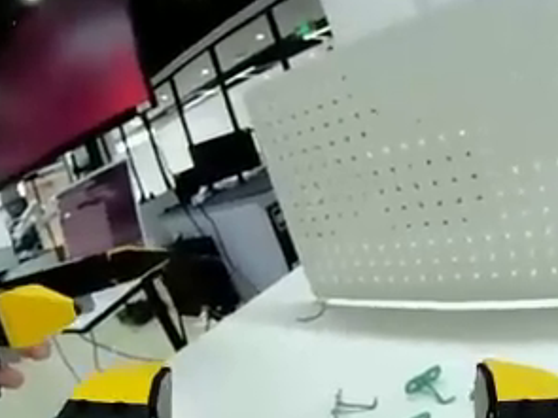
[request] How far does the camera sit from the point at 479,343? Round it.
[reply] 16 inches.
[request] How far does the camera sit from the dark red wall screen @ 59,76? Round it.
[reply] 29 inches.
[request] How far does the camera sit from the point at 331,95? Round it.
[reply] 20 inches.
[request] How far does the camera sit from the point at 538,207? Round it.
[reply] 15 inches.
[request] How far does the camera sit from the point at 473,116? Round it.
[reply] 15 inches.
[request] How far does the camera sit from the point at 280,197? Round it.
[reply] 25 inches.
